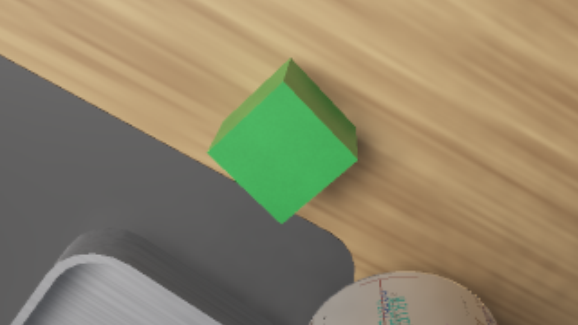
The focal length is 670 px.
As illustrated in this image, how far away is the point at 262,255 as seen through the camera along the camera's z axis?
0.761 feet

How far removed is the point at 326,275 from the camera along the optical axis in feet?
0.765

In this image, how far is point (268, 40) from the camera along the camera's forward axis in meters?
0.206

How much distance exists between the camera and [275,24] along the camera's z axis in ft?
0.671

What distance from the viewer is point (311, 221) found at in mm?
227

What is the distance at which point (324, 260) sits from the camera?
0.758 ft

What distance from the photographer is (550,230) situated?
22.2cm

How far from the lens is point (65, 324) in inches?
9.61
